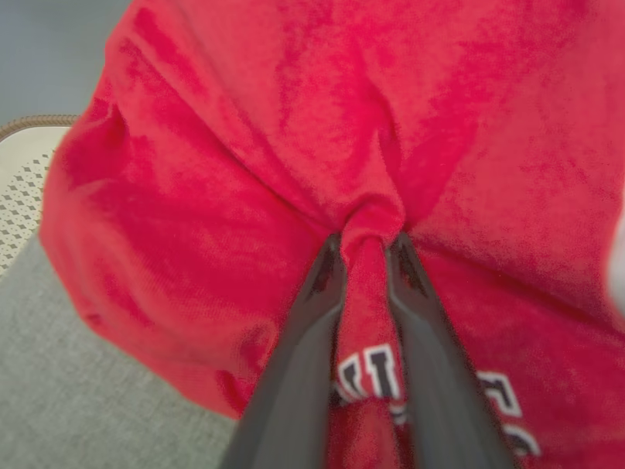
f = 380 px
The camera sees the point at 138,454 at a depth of 9.3 cm.
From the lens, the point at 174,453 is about 9.1 cm away.
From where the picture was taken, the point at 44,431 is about 10.1 cm away.
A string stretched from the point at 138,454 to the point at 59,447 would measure 2.1 cm.
